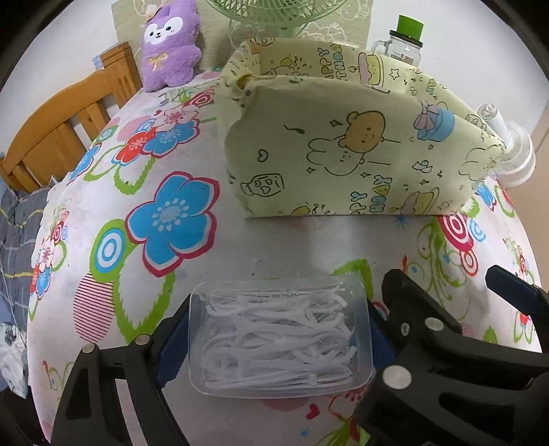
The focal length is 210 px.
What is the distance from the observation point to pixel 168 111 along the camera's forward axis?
0.240 metres

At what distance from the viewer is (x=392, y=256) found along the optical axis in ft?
0.445

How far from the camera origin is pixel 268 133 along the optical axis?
8.0 cm

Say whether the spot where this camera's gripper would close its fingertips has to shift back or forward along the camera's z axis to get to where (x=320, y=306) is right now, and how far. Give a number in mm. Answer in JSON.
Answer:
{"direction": "back", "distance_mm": 28}

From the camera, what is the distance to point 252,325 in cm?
9.9

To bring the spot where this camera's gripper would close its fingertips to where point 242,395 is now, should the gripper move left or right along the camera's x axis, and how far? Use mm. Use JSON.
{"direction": "left", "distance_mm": 17}

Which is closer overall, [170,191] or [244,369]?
[244,369]

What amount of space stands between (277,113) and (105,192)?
0.206 meters

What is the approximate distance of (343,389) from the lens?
0.086 metres

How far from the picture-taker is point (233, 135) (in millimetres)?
80

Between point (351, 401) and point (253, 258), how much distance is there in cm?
11.1

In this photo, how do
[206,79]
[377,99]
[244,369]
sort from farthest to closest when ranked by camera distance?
[206,79]
[244,369]
[377,99]

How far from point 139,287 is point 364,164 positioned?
0.531 ft

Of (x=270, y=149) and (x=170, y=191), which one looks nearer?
(x=270, y=149)

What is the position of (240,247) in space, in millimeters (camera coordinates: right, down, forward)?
(-24, 5, 138)

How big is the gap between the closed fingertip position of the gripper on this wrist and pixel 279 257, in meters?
0.024

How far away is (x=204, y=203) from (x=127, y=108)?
345 millimetres

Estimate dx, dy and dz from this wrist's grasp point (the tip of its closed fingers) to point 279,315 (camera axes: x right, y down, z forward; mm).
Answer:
(2, 3, -30)

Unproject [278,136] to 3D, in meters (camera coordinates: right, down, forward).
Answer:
(0.001, -0.044, 0.081)

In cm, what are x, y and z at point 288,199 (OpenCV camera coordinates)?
(0.7, -2.4, 12.5)

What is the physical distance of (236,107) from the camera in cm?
6.7

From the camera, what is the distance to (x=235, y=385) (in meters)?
0.085

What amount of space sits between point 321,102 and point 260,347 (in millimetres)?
110

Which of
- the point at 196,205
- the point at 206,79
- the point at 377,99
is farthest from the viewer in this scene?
the point at 206,79

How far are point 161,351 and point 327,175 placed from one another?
0.113 metres

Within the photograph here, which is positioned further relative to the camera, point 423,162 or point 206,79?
point 206,79

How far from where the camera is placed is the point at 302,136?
8.2 centimetres
